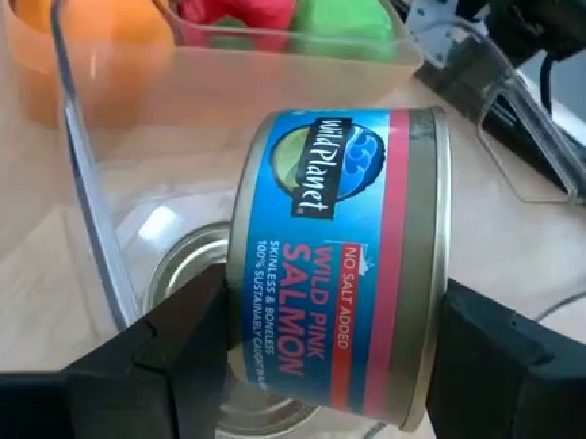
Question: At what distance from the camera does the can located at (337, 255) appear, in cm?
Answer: 8.4 cm

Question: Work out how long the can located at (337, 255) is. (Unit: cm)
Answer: 6.5 cm

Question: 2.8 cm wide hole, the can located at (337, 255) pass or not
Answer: no

